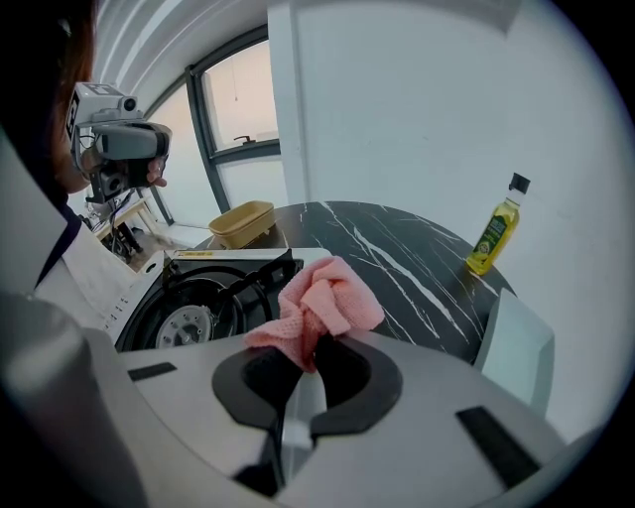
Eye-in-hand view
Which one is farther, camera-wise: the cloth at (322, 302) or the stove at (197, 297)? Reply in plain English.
The stove is deeper.
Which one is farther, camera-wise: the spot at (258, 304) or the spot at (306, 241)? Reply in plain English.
The spot at (306, 241) is deeper.
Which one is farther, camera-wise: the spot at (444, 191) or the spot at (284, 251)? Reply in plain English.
The spot at (444, 191) is deeper.
